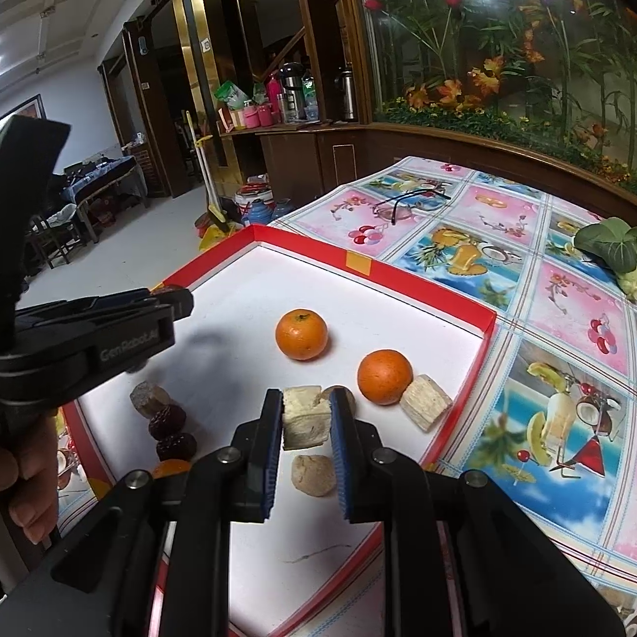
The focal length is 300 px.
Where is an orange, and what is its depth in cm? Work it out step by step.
Location: (302, 332)
Endpoints: (275, 334), (328, 334)
Size in pixels = 328 - 275 = 53 px
Actual size ≈ 3.5 cm
Depth = focal length * actual size / size in pixels = 300 * 3.5 / 53 = 19.8 cm
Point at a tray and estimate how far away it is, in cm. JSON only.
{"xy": [291, 562], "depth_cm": 12.0}
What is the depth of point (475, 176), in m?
0.421
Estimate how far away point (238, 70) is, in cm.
146.9
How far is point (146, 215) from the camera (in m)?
2.982
